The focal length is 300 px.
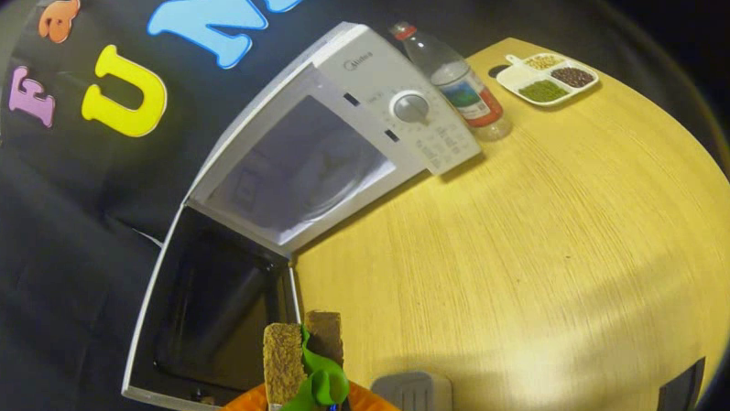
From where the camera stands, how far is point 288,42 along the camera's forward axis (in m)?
0.544

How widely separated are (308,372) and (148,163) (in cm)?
93.8

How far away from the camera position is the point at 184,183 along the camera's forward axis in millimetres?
822

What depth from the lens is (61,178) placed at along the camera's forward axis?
2.349 feet

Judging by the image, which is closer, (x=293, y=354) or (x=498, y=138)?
(x=293, y=354)

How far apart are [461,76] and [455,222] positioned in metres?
0.203

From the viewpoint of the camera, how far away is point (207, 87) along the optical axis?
0.613 metres

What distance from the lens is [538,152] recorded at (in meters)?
0.323

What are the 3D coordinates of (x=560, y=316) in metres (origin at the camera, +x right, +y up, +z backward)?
(0.175, -0.093, -0.203)

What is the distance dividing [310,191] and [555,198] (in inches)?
13.92

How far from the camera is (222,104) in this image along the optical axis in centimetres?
65.5

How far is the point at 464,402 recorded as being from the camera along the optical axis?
0.203 metres

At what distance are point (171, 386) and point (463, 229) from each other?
14.29 inches

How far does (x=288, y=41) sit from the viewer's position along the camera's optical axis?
54.2 cm

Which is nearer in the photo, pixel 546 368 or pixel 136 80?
pixel 546 368

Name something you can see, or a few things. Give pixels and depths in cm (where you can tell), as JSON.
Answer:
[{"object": "sandwich", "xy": [299, 383], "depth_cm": 9.3}, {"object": "microwave", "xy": [345, 135]}]

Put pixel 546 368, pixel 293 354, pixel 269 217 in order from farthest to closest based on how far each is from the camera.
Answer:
pixel 269 217
pixel 546 368
pixel 293 354

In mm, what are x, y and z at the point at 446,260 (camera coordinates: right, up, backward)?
(93, -66, -323)
